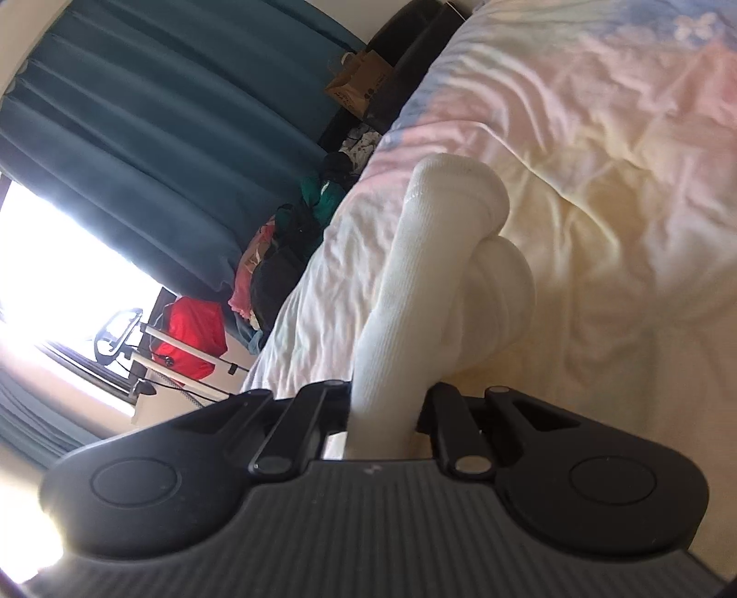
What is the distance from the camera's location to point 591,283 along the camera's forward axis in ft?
0.64

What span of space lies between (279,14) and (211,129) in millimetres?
739

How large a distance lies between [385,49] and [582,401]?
1.66 meters

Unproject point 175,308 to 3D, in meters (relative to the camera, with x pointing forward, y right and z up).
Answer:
(1.171, -0.774, -0.085)

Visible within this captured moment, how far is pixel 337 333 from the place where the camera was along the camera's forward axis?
0.45 m

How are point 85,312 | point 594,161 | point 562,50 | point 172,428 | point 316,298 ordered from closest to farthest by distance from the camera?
1. point 172,428
2. point 594,161
3. point 562,50
4. point 316,298
5. point 85,312

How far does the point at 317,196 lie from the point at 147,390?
1329 millimetres

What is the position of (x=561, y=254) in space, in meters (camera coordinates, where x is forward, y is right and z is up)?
(0.225, 0.136, 0.024)

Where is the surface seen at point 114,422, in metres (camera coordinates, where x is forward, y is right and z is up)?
(1.399, -1.461, -0.763)

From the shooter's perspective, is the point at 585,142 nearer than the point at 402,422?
No

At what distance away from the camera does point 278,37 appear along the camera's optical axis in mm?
1352

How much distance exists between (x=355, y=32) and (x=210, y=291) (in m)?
1.52

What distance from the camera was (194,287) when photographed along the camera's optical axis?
55.06 inches

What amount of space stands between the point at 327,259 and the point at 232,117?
4.061 ft

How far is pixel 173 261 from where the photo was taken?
1352 mm

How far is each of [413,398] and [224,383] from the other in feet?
4.50

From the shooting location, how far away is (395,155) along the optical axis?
549 mm

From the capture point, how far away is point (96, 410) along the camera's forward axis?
53.32 inches

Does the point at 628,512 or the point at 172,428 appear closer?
the point at 628,512

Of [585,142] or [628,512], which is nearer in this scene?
[628,512]

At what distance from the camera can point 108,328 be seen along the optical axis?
974 millimetres

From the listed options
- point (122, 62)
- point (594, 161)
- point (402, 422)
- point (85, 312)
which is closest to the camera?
point (402, 422)

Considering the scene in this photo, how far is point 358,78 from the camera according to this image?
4.207ft
